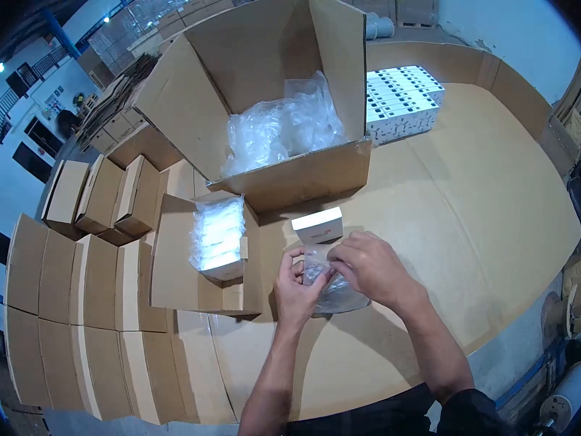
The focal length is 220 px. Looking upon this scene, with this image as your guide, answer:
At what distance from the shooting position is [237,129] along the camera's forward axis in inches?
18.22

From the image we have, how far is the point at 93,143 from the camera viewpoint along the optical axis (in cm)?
211.1

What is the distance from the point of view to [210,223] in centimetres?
40.8

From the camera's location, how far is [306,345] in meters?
0.365

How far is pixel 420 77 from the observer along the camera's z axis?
49.5 centimetres

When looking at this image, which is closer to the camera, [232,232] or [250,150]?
[232,232]

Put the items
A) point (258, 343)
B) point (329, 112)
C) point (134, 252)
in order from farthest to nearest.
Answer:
point (329, 112), point (134, 252), point (258, 343)

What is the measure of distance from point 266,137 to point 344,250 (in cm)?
35.9

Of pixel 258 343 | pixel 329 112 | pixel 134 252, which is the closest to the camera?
pixel 258 343

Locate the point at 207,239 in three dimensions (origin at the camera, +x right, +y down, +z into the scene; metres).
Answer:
(-0.154, 0.039, 0.397)

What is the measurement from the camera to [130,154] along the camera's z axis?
1.934 feet

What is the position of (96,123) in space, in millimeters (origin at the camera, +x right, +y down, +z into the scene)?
(-2615, -1326, 1947)

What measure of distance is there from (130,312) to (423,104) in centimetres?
85.7

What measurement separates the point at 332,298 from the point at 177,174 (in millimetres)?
556

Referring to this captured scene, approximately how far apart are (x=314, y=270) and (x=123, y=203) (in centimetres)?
54.6

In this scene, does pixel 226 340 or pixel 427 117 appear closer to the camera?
pixel 226 340

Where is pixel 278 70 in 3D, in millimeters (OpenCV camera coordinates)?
(-29, -372, 473)

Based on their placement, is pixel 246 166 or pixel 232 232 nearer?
pixel 232 232

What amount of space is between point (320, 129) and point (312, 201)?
20.3cm

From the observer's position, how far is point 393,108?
45.8cm

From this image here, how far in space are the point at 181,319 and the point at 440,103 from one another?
93.2cm

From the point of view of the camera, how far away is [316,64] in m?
0.468

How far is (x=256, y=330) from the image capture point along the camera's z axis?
39.6 cm
